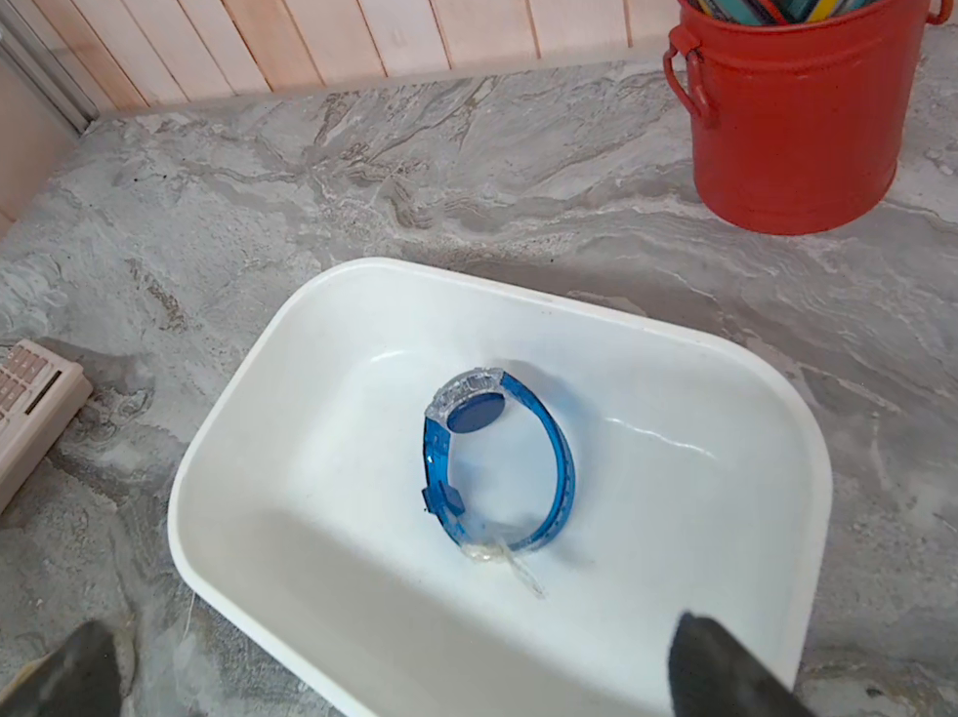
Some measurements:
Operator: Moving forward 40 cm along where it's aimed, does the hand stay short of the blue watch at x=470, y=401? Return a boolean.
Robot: False
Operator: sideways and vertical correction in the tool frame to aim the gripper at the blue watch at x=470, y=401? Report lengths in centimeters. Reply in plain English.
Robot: Shift 3.0 cm to the right and 9.5 cm down.
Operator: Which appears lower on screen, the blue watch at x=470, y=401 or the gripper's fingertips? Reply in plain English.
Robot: The gripper's fingertips are lower in the image.
